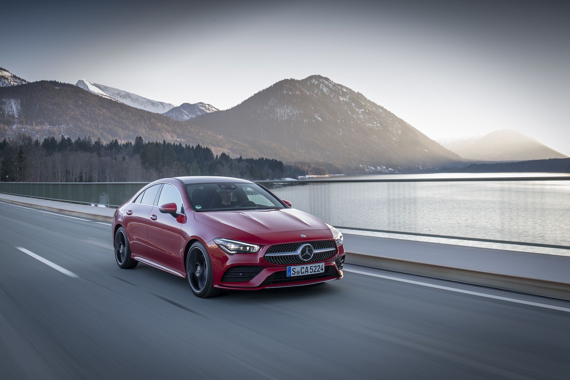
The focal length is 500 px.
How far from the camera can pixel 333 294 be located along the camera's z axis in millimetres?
6211

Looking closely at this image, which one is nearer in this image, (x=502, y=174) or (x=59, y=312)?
(x=59, y=312)

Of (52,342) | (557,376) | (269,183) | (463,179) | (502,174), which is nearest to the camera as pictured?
(557,376)

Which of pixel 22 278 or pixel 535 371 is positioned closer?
pixel 535 371

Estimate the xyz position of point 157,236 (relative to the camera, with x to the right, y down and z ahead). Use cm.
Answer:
(-181, 66, 709)

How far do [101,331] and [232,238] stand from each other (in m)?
1.73

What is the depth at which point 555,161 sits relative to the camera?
39.1 feet

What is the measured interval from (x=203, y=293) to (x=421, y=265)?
11.0 ft

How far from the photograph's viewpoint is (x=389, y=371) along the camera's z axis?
362 centimetres

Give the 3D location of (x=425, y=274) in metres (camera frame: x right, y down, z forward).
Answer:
(2.08, 1.24, 7.33)

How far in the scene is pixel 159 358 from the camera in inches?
155

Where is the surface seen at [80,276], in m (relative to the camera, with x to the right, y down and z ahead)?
(-3.08, 1.30, 7.48)

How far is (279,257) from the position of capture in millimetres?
5703

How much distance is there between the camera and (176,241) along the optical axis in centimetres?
654

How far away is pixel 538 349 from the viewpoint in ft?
13.4

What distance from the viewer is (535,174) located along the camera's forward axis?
1232cm

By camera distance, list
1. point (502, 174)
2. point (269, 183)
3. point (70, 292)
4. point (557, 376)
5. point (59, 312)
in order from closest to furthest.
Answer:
point (557, 376) < point (59, 312) < point (70, 292) < point (269, 183) < point (502, 174)

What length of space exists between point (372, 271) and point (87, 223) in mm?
11974

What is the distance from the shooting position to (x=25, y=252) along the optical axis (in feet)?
32.4

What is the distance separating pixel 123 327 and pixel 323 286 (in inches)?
111

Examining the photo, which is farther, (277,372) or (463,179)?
(463,179)

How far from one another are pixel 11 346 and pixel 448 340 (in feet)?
12.4

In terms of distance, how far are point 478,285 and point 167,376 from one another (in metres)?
4.57
